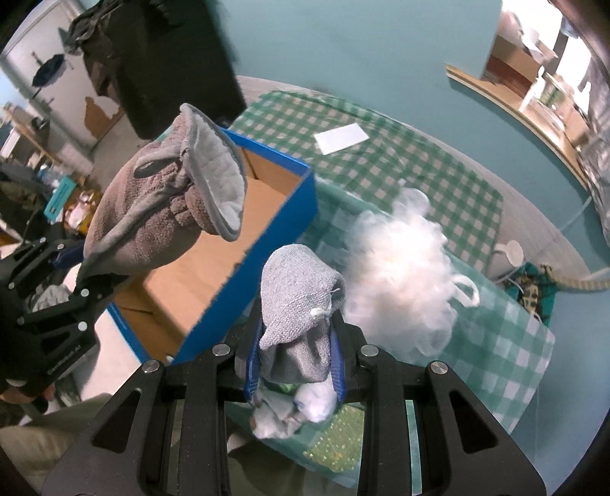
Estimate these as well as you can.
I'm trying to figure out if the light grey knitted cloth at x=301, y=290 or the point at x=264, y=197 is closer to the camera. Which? the light grey knitted cloth at x=301, y=290
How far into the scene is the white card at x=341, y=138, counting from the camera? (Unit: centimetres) approximately 81.1 centimetres
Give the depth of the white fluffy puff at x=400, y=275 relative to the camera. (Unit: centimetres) approximately 20.3 centimetres
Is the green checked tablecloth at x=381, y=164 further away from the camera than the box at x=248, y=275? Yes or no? yes
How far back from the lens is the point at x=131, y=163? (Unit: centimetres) approximately 11.6 centimetres
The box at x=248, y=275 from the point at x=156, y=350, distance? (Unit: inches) approximately 6.6 inches
